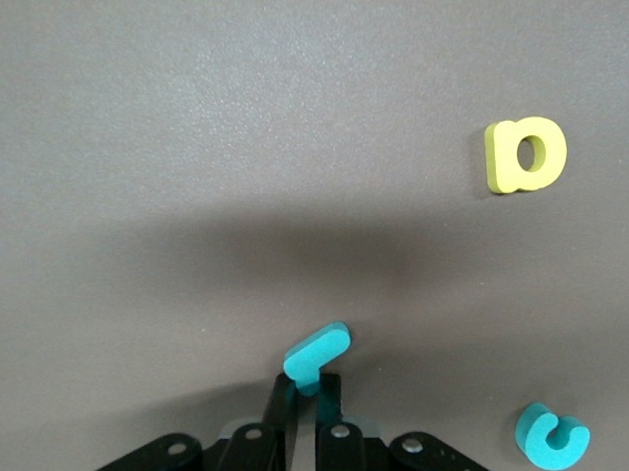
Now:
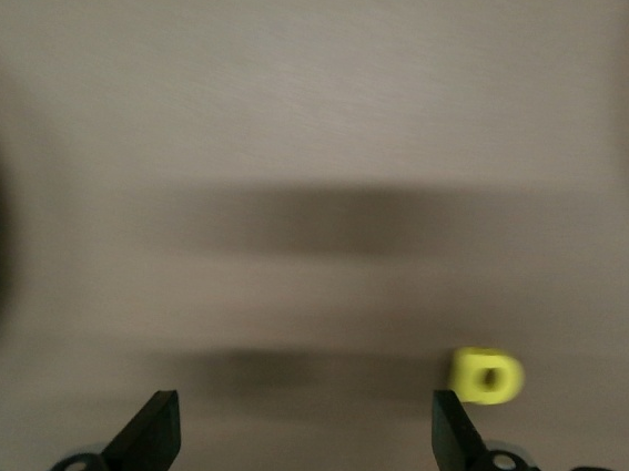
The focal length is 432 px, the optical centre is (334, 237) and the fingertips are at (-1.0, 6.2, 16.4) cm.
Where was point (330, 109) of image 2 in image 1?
out of view
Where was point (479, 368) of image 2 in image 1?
[517, 139]
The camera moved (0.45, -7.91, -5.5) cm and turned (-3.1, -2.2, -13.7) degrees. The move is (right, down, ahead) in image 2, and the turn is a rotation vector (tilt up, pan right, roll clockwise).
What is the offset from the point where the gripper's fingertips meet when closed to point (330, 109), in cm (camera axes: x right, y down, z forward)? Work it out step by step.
In image 1: out of view, so can't triangulate
Depth: about 17.5 cm
Right of the camera = (x - centre x) * depth / focal length = (330 - 334) * 17.5 / 432 = -0.2 cm
Down from the camera = (y - centre y) * depth / focal length = (109 - 237) * 17.5 / 432 = -5.2 cm
From the fingertips = (right, down, depth) - fingertips = (-0.2, -5.2, 17.5) - (-1.0, 6.2, 16.4) = (0.8, -11.4, 1.1) cm
Between the fingers? no
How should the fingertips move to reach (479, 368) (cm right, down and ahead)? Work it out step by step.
In image 1: (517, 139)
Lens distortion: small
Corrected for the turn = (517, 139) rotated by (3.1, 2.2, 13.7) degrees = (560, 162)
Shift in y = 162 - 368 = -206 px
Pixels from centre = 162 - 237 = -75 px
Depth = (focal length * move down - pixels from centre * move ahead) / shift = (432 * (-7.91) - (-75) * (-5.5)) / (-206) = (-3417.12 - 412.5) / (-206) = -3829.62 / (-206) = 18.6 cm
Right of the camera = (x - centre x) * depth / focal length = (479 - 334) * 18.6 / 432 = 6.2 cm
Down from the camera = (y - centre y) * depth / focal length = (368 - 237) * 18.6 / 432 = 5.6 cm
From the fingertips = (right, down, depth) - fingertips = (6.2, 5.6, 18.6) - (-1.0, 6.2, 16.4) = (7.2, -0.6, 2.2) cm
Between the fingers? no
